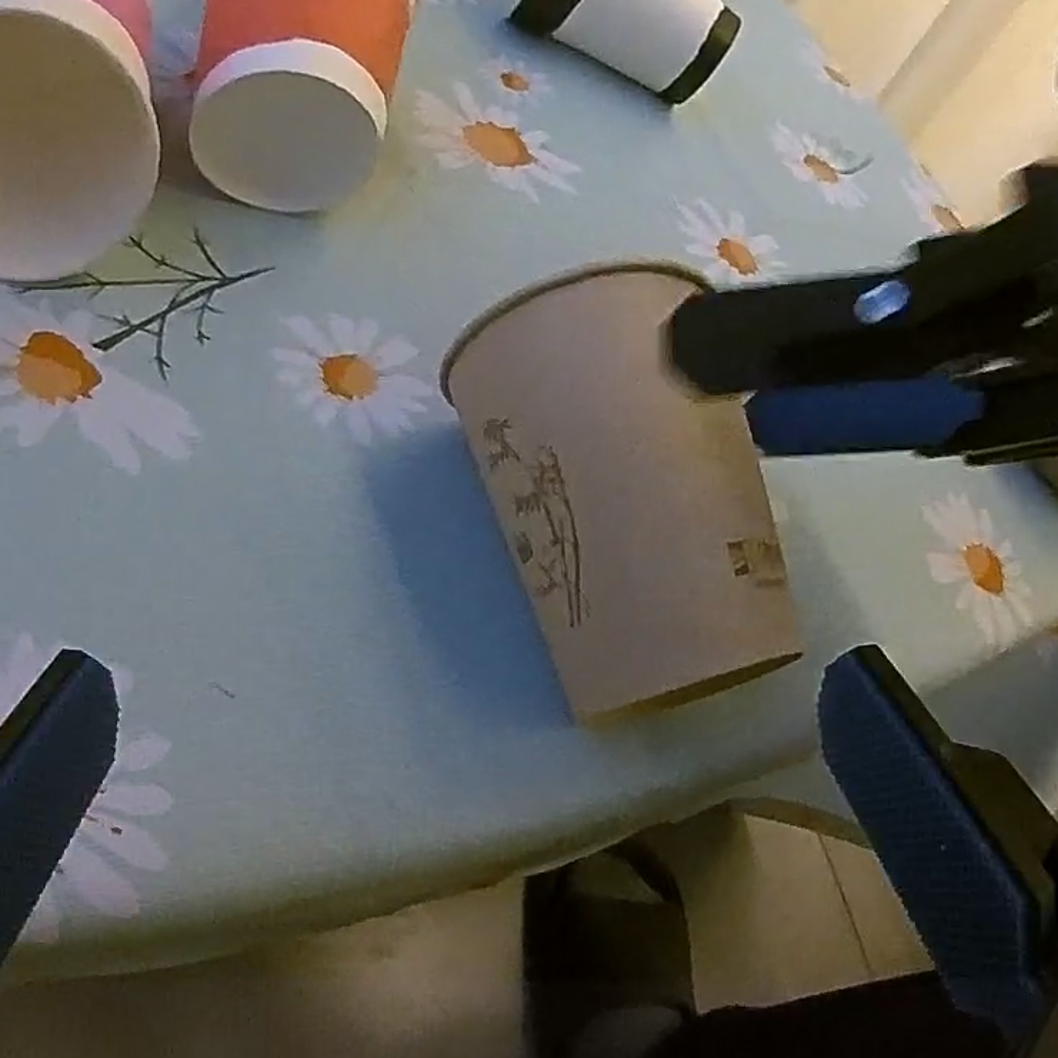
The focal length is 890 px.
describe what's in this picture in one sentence a dark gripper holds a brown paper cup by its rim over a table with a light blue daisy-print cloth, with a few other cup-like items behind it.
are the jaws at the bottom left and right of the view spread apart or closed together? spread apart
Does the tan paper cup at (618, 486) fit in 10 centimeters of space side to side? yes
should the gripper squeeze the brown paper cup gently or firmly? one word gently
